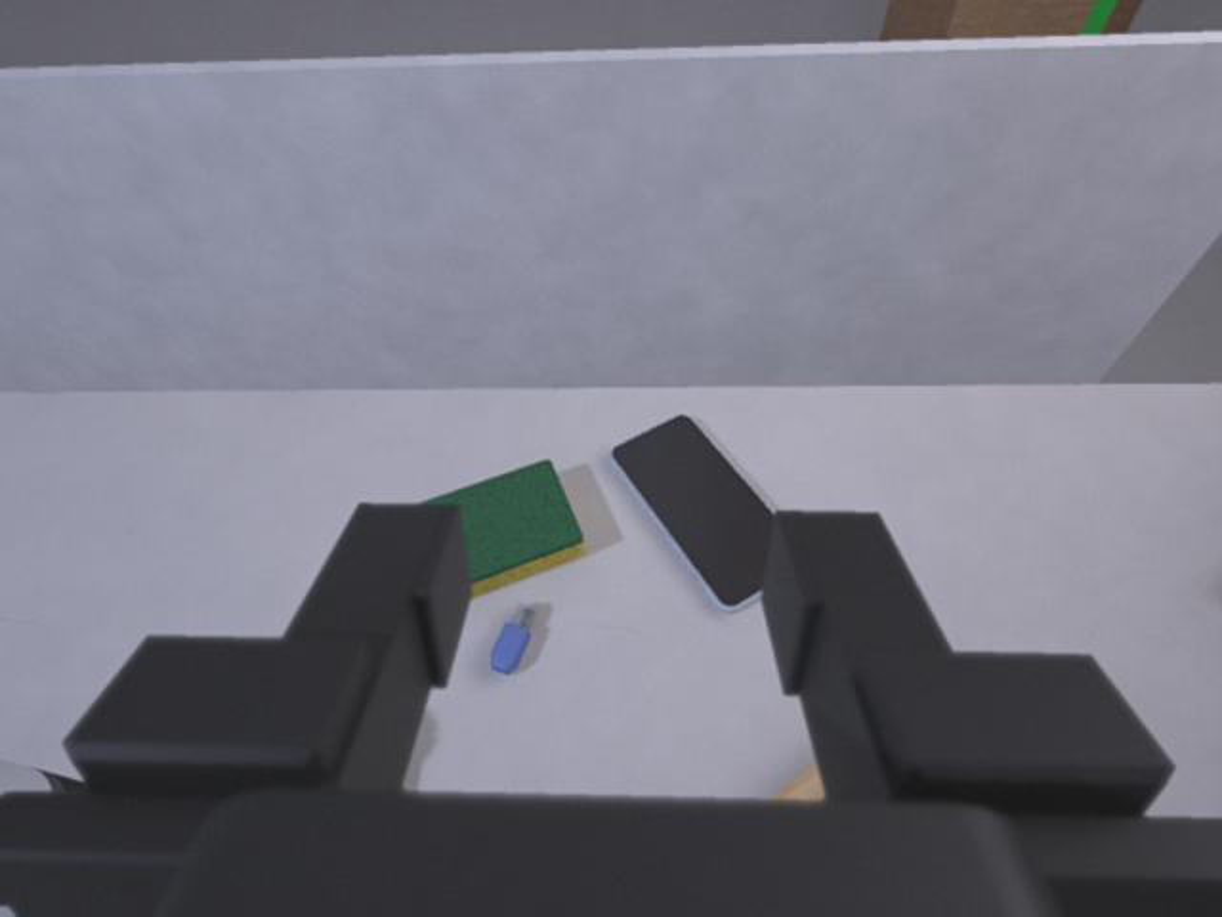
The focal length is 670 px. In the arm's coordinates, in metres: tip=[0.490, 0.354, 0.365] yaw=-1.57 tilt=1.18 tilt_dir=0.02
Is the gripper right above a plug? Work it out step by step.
Plug: at (512, 640)
Going straight down, the gripper lands at: (635, 822)
Offset right in the picture: about -0.072 m
Offset up in the picture: about 0.091 m
Picture right, in the arm's axes = (cos(yaw), sin(yaw)) = (cos(-1.57), sin(-1.57)) = (0.001, -1.000)
Picture up, in the arm's axes = (-sin(yaw), cos(yaw)) = (1.000, 0.001)
Move = offset right * picture right + offset up * picture up = -0.072 * (0.001, -1.000) + 0.091 * (1.000, 0.001) = (0.091, 0.072) m
New position = tip + move = (0.490, 0.354) + (0.091, 0.072) = (0.581, 0.426) m
Length of the move = sqrt(0.091^2 + 0.072^2) = 0.116 m
Lined up (within 0.02 m)? 0.116 >= 0.02, so no
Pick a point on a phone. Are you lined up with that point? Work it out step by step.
Phone: at (699, 509)
Going straight down, the gripper lands at: (635, 822)
Offset right in the picture: about 0.042 m
Offset up in the picture: about 0.184 m
Picture right, in the arm's axes = (cos(yaw), sin(yaw)) = (cos(-1.57), sin(-1.57)) = (0.001, -1.000)
Picture up, in the arm's axes = (-sin(yaw), cos(yaw)) = (1.000, 0.001)
Move = offset right * picture right + offset up * picture up = 0.042 * (0.001, -1.000) + 0.184 * (1.000, 0.001) = (0.184, -0.042) m
New position = tip + move = (0.490, 0.354) + (0.184, -0.042) = (0.674, 0.312) m
Length of the move = sqrt(0.184^2 + (-0.042)^2) = 0.189 m
Lined up (within 0.02 m)? 0.189 >= 0.02, so no
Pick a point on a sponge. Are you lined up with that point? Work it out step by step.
Sponge: at (516, 526)
Going straight down, the gripper lands at: (635, 822)
Offset right in the picture: about -0.076 m
Offset up in the picture: about 0.161 m
Picture right, in the arm's axes = (cos(yaw), sin(yaw)) = (cos(-1.57), sin(-1.57)) = (0.001, -1.000)
Picture up, in the arm's axes = (-sin(yaw), cos(yaw)) = (1.000, 0.001)
Move = offset right * picture right + offset up * picture up = -0.076 * (0.001, -1.000) + 0.161 * (1.000, 0.001) = (0.161, 0.076) m
New position = tip + move = (0.490, 0.354) + (0.161, 0.076) = (0.651, 0.430) m
Length of the move = sqrt(0.161^2 + 0.076^2) = 0.178 m
Lined up (within 0.02 m)? 0.178 >= 0.02, so no
